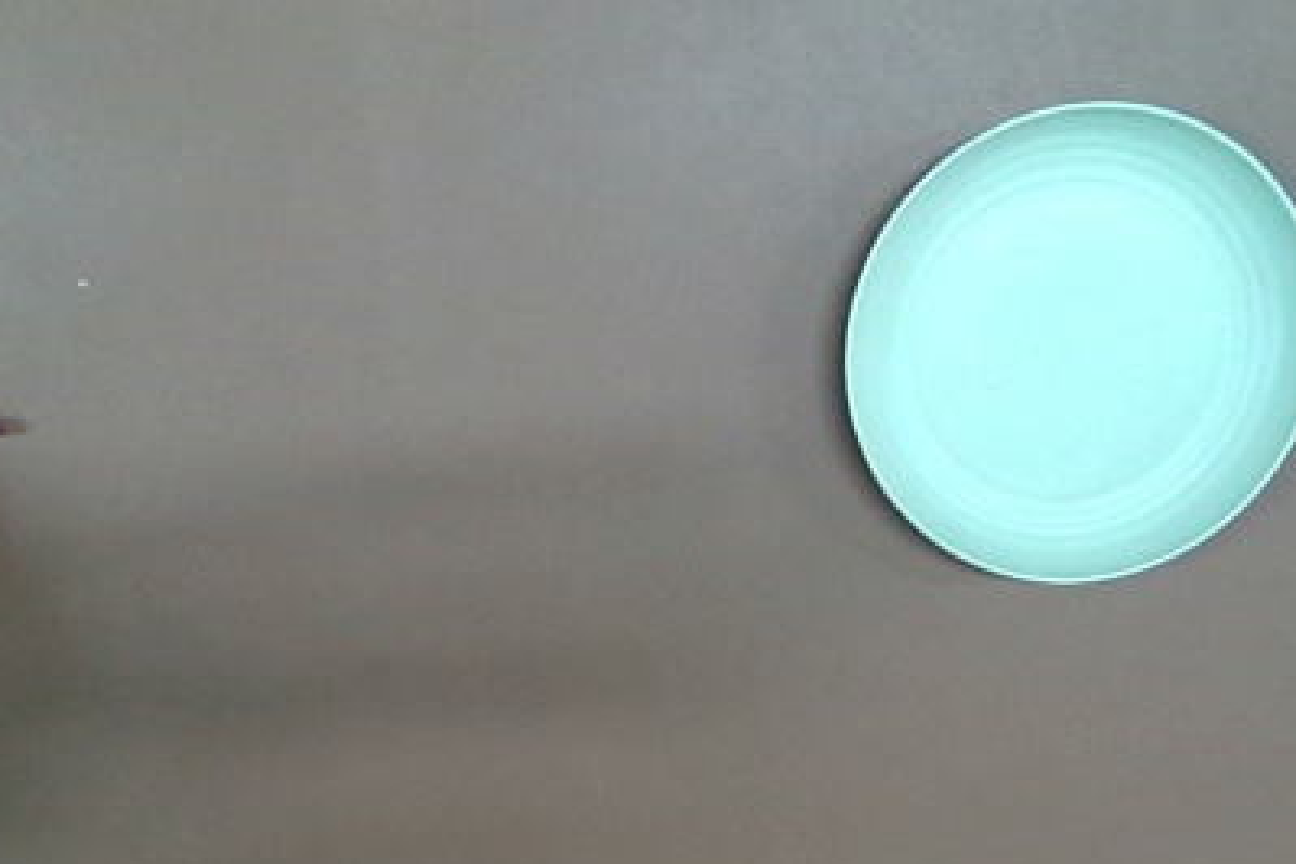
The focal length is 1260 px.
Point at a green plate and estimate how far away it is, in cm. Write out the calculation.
Pixel: (1086, 306)
Opposite edges: (908, 518), (1260, 167)
Size in the image = sqrt((1260 - 908)^2 + (518 - 167)^2) = 497 px
Physical size ≈ 22.5 cm
Distance = focal length * physical size / size in the image = 1260 * 22.5 / 497 = 57.0 cm
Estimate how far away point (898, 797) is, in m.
0.683
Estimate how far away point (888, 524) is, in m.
0.641
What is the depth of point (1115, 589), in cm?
64.4
